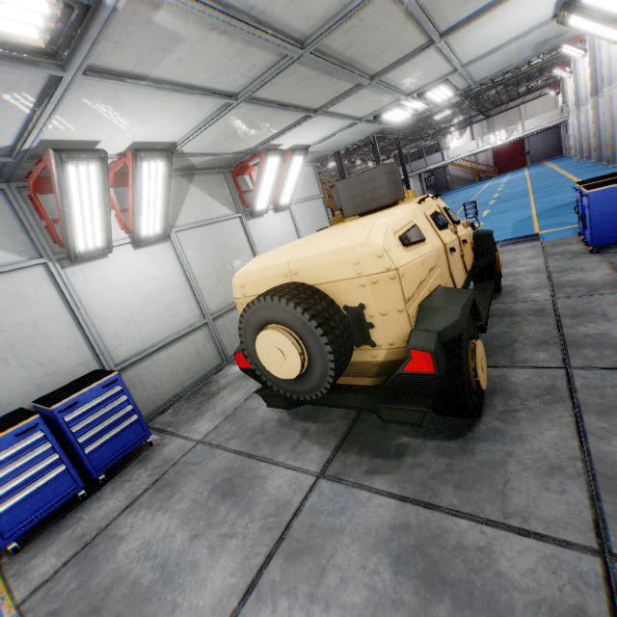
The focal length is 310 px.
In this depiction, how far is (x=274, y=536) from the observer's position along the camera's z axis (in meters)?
2.53

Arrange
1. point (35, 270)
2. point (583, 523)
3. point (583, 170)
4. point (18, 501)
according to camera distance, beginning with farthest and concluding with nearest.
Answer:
point (583, 170) > point (35, 270) > point (18, 501) > point (583, 523)

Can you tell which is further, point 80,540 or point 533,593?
point 80,540

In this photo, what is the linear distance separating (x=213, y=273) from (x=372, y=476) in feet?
17.2

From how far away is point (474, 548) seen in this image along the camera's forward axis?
6.57 feet

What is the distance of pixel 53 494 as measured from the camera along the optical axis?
3.58 meters

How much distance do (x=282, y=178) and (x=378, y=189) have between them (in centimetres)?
444

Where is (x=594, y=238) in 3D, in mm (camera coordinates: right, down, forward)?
(5415, -1324, 5844)

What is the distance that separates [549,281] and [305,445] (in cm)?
515

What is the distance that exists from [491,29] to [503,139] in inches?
1526

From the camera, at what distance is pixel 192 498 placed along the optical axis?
3.22 metres

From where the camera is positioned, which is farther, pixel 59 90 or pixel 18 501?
pixel 18 501

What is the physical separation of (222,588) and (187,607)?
0.26m

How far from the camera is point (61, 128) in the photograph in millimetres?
3396

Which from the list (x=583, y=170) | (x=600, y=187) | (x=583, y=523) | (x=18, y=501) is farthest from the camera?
(x=583, y=170)

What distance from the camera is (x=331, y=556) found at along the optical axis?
7.34 ft

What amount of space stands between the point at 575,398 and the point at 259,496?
10.2 ft

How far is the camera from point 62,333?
14.7 feet

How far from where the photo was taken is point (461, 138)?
4681cm

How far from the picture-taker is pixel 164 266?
581 cm

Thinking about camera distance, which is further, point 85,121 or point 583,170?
point 583,170

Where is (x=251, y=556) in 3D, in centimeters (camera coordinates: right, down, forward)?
(-45, 195, 243)

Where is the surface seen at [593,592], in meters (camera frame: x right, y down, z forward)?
(1.52, 1.51, 1.64)
